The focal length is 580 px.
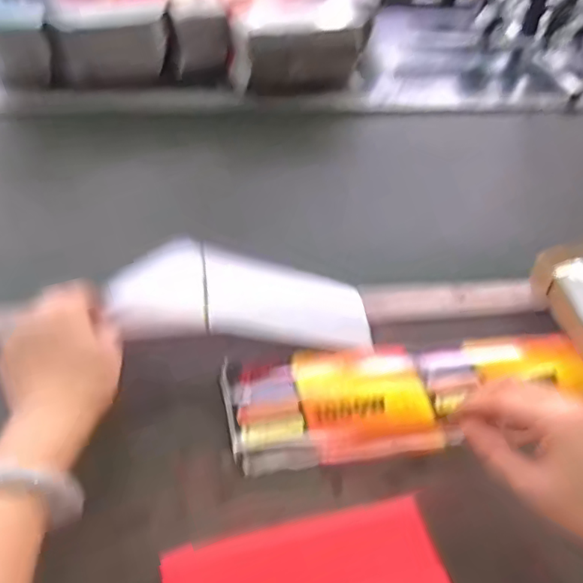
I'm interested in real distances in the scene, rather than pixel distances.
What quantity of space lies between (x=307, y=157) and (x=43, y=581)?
0.88m

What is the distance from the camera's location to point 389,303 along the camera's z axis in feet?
1.95

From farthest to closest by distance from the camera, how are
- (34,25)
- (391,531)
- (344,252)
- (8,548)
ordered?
1. (344,252)
2. (34,25)
3. (391,531)
4. (8,548)

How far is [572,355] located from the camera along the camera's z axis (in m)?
0.57

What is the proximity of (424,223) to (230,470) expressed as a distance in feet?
2.49

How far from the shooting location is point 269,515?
17.60 inches

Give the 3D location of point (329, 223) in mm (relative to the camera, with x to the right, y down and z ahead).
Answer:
(77, -137, 1181)

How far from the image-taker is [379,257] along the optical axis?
117.4 cm

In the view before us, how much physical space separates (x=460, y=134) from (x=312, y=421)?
687mm

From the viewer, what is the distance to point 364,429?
48.7 cm

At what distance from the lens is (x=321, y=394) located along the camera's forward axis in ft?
1.64

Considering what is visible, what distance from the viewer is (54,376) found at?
392 millimetres

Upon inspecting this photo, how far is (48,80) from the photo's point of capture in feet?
2.82

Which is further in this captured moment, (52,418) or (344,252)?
(344,252)

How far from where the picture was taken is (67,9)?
80.6cm

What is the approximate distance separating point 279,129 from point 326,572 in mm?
873

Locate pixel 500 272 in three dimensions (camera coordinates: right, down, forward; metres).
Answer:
(0.387, -0.035, 1.081)

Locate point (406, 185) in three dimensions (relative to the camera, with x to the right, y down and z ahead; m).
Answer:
(0.214, -0.197, 1.091)

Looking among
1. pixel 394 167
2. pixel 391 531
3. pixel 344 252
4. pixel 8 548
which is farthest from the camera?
pixel 344 252

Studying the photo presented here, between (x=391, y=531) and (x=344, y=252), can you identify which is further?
(x=344, y=252)

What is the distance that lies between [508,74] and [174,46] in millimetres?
623

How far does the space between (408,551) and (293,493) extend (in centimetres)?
12.3

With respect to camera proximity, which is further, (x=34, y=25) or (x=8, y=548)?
(x=34, y=25)
